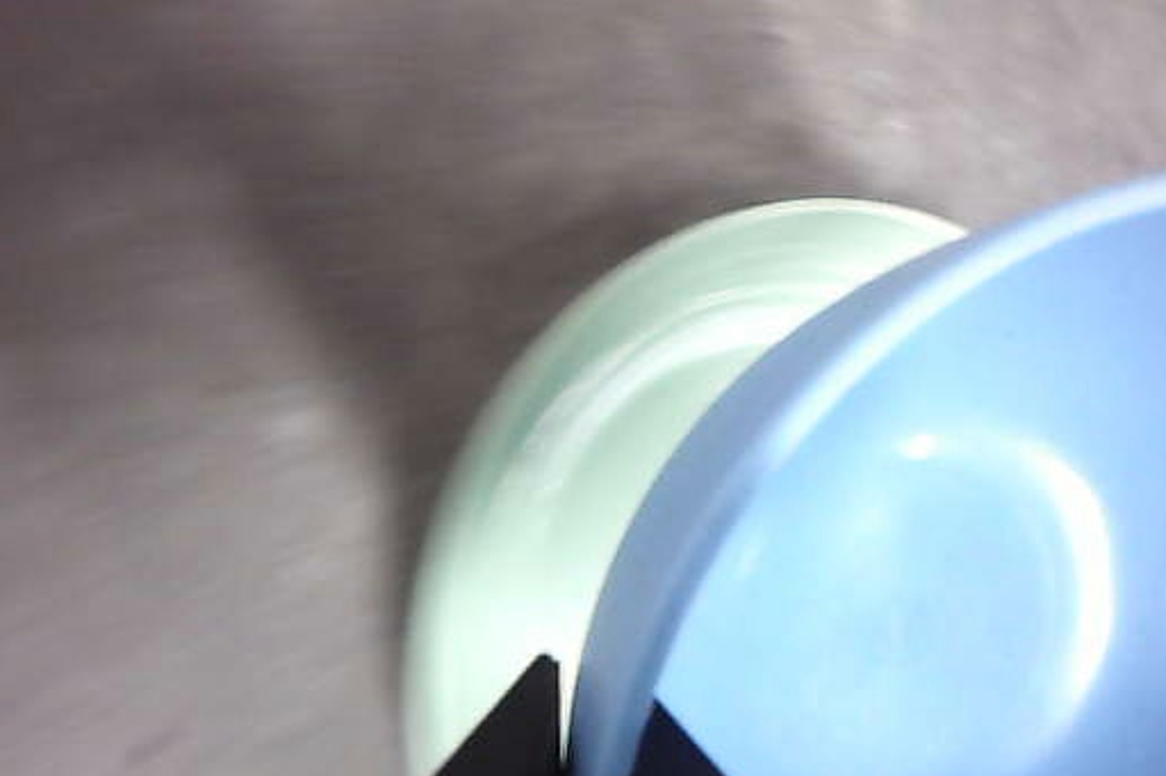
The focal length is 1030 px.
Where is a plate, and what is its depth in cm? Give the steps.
Position in the image: (565, 456)
Opposite edges: (403, 733), (813, 201)
Span in pixels = sqrt((813 - 403)^2 + (733 - 201)^2) = 672 px
Physical span ≈ 15.2 cm
Depth = focal length * physical span / span in pixels = 1030 * 15.2 / 672 = 23.3 cm
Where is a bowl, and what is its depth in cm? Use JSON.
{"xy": [973, 620], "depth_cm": 17.1}
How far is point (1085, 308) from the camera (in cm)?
13.7
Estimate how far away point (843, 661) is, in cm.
16.8
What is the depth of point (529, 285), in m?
0.236
